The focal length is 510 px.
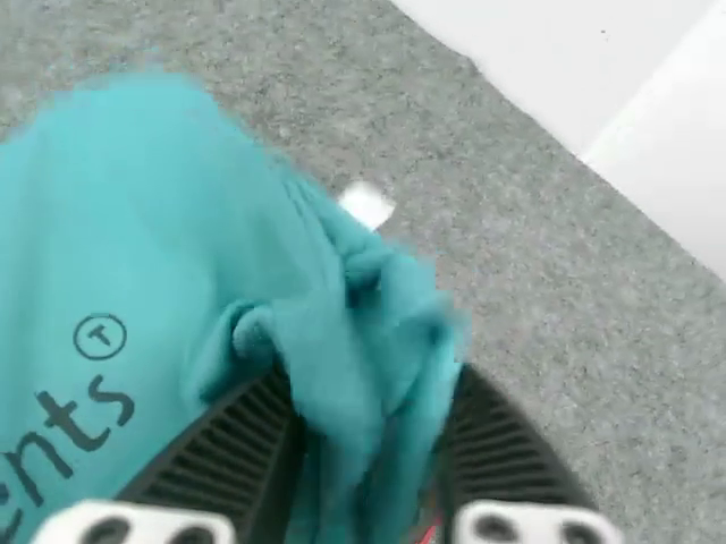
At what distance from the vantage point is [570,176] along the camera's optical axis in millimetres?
335

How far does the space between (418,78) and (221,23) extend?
0.422 ft

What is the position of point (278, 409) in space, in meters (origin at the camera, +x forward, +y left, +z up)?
(0.105, 0.020, -0.028)

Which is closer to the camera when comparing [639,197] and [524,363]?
[524,363]

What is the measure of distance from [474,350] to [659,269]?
0.472ft

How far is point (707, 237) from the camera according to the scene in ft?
1.090

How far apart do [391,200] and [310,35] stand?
5.20 inches

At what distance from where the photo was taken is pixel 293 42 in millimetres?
329

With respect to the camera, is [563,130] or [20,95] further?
[563,130]

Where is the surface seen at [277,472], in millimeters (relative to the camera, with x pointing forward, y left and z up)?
(93, 18, -36)

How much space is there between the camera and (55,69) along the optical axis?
10.74 inches

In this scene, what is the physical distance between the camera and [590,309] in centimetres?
29.1

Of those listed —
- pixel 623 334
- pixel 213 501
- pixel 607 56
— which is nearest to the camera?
pixel 213 501

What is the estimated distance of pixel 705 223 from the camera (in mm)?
331

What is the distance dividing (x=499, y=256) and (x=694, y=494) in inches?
6.04

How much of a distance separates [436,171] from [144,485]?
0.259 meters

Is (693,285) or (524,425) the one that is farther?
(693,285)

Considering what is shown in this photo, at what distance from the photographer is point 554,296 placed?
11.40 inches

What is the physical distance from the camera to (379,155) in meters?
0.304

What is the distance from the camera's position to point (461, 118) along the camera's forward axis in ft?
1.099

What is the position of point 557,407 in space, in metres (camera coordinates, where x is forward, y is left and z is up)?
(0.259, -0.092, -0.068)

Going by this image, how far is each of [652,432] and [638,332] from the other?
56 mm

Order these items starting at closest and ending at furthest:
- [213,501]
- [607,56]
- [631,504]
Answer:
[213,501]
[631,504]
[607,56]
